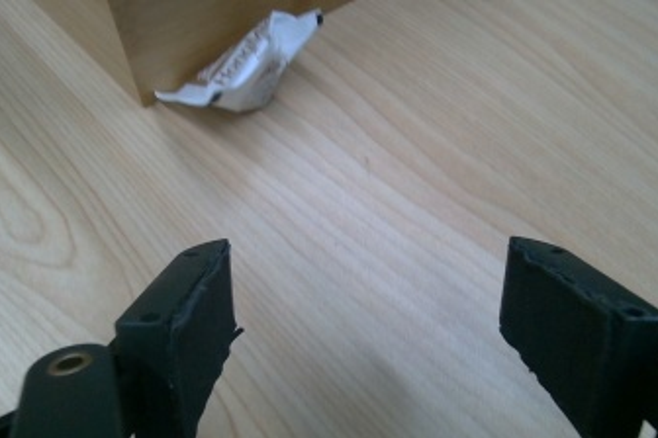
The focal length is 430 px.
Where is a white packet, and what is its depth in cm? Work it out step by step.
Location: (235, 83)
Endpoints: (200, 105), (320, 23)
Size in the image = √((320 − 200)² + (105 − 23)²) = 145 px
Real size ≈ 5.1 cm
Distance = focal length × real size / size in the image = 430 × 5.1 / 145 = 15.1 cm
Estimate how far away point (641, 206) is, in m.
0.18
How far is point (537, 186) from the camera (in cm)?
17.4
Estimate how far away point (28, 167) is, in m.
0.14
